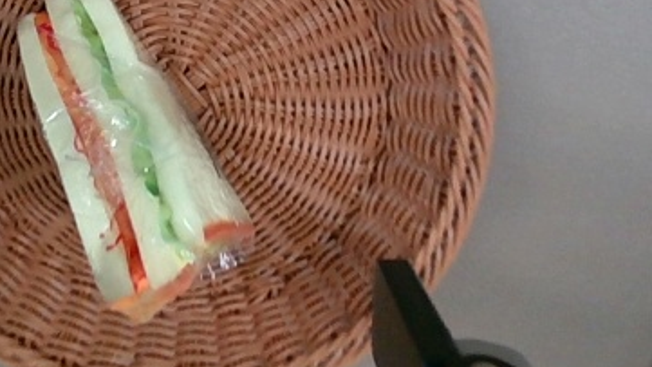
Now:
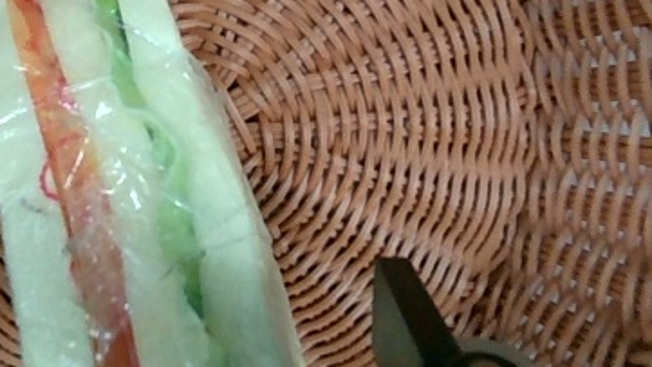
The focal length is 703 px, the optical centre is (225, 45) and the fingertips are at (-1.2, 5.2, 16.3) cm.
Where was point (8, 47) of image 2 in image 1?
[47, 76]
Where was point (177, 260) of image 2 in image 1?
[141, 171]
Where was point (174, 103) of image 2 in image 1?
[134, 93]
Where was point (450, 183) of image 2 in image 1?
[333, 105]
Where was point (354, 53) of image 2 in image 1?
[254, 38]
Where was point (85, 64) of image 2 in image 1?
[88, 80]
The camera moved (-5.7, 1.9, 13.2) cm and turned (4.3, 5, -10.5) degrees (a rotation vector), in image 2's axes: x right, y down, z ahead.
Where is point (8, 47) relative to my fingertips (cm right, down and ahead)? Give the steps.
Match in image 1: (47, 76)
Lens distortion: small
Without the rotation = (47, 76) rotated by (-4.3, -5, 10.5) degrees = (-28, 91)
Parallax in y = 91 - 47 = 44 px
Pixels from centre = 91 - 45 = 46 px
Depth = (focal length * move down - pixels from centre * move ahead) / parallax = (703 * 1.9 - 46 * 13.2) / 44 = (1335.7 - 607.2) / 44 = 728.5 / 44 = 16.6 cm
Right of the camera = (x - centre x) * depth / focal length = (8 - 225) * 16.6 / 703 = -5.1 cm
Down from the camera = (y - centre y) * depth / focal length = (47 - 45) * 16.6 / 703 = 0.0 cm
From the fingertips = (right, down, depth) - fingertips = (-5.1, 0.0, 16.6) - (-1.2, 5.2, 16.3) = (-3.9, -5.2, 0.3) cm
Is that point where the fingertips would close? no
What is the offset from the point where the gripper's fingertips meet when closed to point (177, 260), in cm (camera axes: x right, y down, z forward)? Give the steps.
Match in image 1: (141, 171)
Lens distortion: small
Without the rotation = (141, 171) rotated by (-4.3, -5, 10.5) degrees = (49, 205)
Parallax in x = 49 - 177 = -128 px
Pixels from centre = 49 - 225 = -176 px
Depth = (focal length * move right - pixels from centre * move ahead) / parallax = (703 * (-5.7) - (-176) * 13.2) / (-128) = (-4007.1 - (-2323.2)) / (-128) = -1683.9 / (-128) = 13.2 cm
Right of the camera = (x - centre x) * depth / focal length = (177 - 225) * 13.2 / 703 = -0.9 cm
Down from the camera = (y - centre y) * depth / focal length = (260 - 45) * 13.2 / 703 = 4.0 cm
From the fingertips = (right, down, depth) - fingertips = (-0.9, 4.0, 13.2) - (-1.2, 5.2, 16.3) = (0.3, -1.2, -3.1) cm
Is that point where the fingertips would close? maybe
